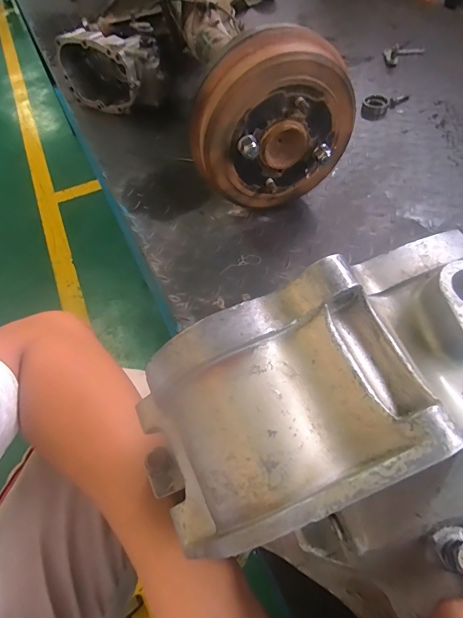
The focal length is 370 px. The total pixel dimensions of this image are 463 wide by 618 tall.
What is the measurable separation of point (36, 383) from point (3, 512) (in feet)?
0.468

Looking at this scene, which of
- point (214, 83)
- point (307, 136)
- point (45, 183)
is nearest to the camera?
point (214, 83)

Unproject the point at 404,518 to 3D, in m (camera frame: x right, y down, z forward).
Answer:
(0.079, 0.096, 0.169)

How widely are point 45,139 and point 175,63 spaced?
1.268 meters

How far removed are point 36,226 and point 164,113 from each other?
1.274 metres

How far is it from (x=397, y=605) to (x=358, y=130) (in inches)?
28.80

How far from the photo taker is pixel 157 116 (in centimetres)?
75.8

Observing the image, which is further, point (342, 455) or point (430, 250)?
point (430, 250)

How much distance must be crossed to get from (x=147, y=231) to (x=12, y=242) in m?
1.449

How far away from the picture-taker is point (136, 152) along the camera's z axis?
0.705 metres

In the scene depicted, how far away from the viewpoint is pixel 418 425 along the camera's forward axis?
0.403ft

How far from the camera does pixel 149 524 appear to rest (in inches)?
9.16

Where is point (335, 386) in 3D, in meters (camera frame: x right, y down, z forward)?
(0.040, 0.030, 0.142)

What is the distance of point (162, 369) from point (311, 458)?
69 mm

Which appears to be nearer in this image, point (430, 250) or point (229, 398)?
point (229, 398)

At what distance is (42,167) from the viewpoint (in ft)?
5.669

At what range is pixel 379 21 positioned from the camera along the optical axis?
949 mm

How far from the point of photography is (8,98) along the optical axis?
86.46 inches

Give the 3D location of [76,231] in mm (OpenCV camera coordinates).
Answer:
(-662, -332, 1576)

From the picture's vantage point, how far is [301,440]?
0.136 metres

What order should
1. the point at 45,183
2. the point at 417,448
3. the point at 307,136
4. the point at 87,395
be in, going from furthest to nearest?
the point at 45,183
the point at 307,136
the point at 87,395
the point at 417,448

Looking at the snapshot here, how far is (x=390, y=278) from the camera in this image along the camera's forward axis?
169 millimetres

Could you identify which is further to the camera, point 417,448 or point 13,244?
point 13,244
